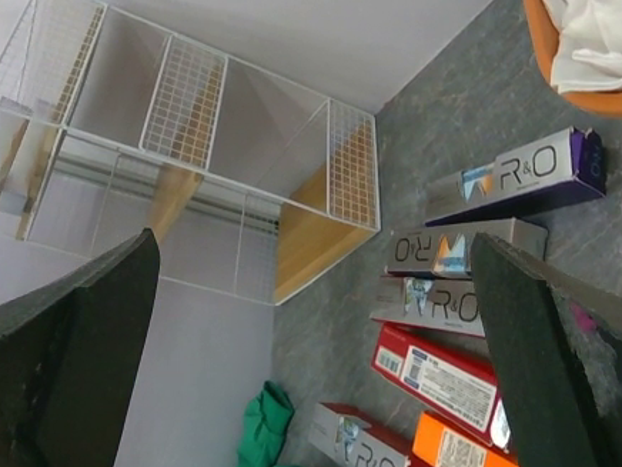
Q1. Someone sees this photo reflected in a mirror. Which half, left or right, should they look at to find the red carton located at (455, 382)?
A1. Left.

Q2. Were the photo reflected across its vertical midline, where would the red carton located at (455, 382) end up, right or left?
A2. Left.

